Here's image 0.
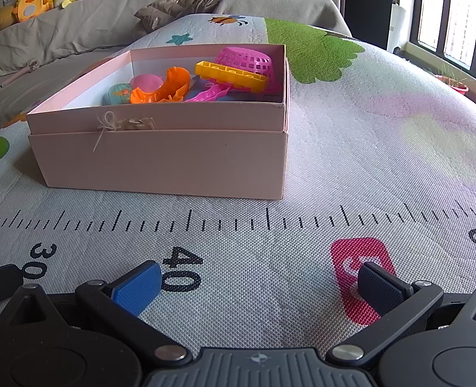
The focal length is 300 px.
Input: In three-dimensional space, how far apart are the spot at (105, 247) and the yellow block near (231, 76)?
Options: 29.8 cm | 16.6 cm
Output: 16.6 cm
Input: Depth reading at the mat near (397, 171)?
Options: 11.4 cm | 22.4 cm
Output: 22.4 cm
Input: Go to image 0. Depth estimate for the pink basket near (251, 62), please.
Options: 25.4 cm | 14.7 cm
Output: 25.4 cm
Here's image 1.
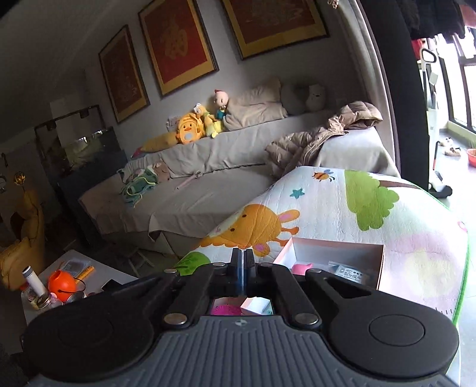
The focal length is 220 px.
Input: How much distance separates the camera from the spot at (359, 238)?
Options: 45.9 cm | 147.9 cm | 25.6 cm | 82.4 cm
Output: 45.9 cm
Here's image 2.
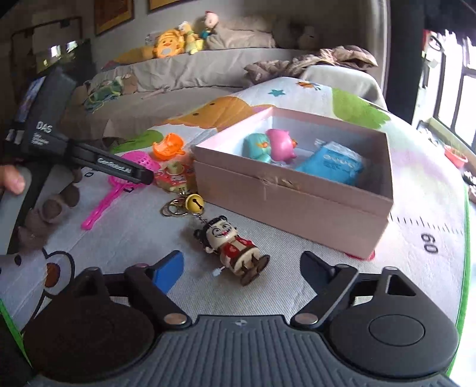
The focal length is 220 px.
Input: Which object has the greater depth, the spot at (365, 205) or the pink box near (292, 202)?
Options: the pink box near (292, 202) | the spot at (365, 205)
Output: the pink box near (292, 202)
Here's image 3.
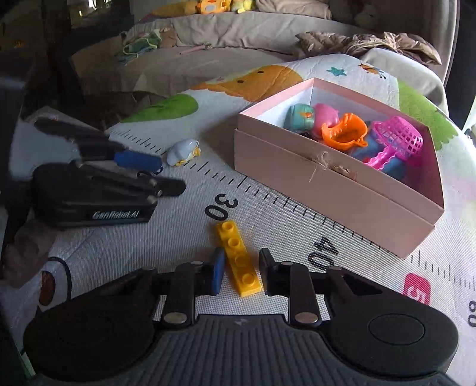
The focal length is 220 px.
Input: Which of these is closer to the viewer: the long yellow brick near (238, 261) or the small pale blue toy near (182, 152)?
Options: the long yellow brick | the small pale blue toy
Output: the long yellow brick
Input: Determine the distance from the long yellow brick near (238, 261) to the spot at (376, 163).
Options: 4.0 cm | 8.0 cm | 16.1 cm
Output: 16.1 cm
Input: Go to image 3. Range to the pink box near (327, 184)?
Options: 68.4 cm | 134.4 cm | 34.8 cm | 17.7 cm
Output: 17.7 cm
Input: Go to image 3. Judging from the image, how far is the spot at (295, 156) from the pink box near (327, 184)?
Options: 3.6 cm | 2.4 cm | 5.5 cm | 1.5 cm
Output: 3.6 cm
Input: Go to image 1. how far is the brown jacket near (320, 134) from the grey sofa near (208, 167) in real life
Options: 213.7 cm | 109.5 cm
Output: 109.5 cm
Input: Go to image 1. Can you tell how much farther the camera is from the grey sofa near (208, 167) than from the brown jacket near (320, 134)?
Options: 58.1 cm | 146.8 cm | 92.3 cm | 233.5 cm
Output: 92.3 cm
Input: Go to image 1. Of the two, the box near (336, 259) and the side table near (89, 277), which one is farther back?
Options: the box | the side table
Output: the side table
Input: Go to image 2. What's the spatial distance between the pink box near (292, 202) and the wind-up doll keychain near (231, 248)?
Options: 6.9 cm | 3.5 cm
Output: 6.9 cm
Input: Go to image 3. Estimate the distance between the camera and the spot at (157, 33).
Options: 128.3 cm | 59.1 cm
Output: 128.3 cm
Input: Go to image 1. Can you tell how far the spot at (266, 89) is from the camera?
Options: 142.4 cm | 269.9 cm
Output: 142.4 cm
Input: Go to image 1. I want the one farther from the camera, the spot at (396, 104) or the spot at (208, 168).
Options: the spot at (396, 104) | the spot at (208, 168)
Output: the spot at (208, 168)
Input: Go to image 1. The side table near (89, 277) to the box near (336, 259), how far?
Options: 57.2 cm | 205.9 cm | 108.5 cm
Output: 108.5 cm
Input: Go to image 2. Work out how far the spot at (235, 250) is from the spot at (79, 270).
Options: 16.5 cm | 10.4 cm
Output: 16.5 cm
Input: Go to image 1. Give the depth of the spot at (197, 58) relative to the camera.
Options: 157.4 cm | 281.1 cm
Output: 157.4 cm
